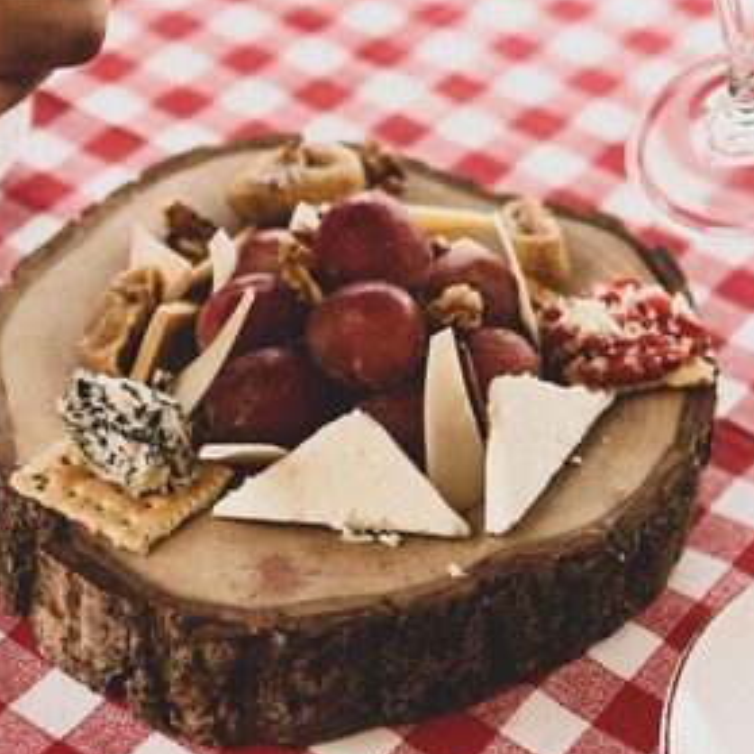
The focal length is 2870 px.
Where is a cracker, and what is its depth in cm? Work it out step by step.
Location: (112, 504)
Opposite edges: (12, 482), (204, 509)
Apparent size = √((204 - 12)² + (509 - 482)²) = 194 px
Actual size ≈ 5.2 cm
Distance = focal length × actual size / apparent size = 2870 × 5.2 / 194 = 76.9 cm
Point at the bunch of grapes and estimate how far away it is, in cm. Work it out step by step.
Location: (355, 325)
Opposite edges: (201, 347), (514, 285)
Apparent size = √((514 - 201)² + (347 - 285)²) = 319 px
Actual size ≈ 8.8 cm
Distance = focal length × actual size / apparent size = 2870 × 8.8 / 319 = 79.2 cm
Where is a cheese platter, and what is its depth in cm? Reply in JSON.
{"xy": [347, 471], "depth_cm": 76.4}
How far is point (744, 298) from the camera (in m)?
0.923
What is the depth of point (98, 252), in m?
0.857
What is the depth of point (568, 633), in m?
0.776
